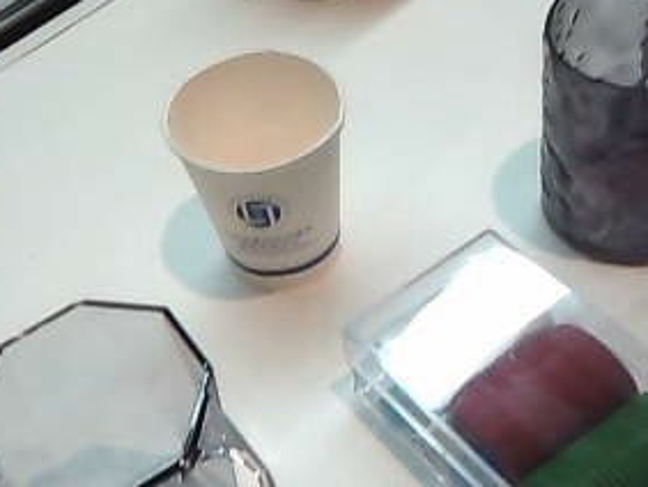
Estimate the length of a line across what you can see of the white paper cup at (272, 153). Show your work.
Actual span ≈ 9.2 cm
Edge pixels: (225, 63), (326, 254)
Span in pixels = √((326 − 225)² + (254 − 63)²) = 216 px
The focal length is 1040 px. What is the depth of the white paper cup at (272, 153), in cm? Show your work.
Depth = focal length × actual span ÷ span in pixels = 1040 × 9.2 ÷ 216 = 44.3 cm
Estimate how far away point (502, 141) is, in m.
0.491
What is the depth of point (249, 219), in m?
0.422
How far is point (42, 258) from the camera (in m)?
0.509
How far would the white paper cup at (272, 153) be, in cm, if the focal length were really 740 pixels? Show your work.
Depth = focal length × actual span ÷ span in pixels = 740 × 9.2 ÷ 216 = 31.5 cm
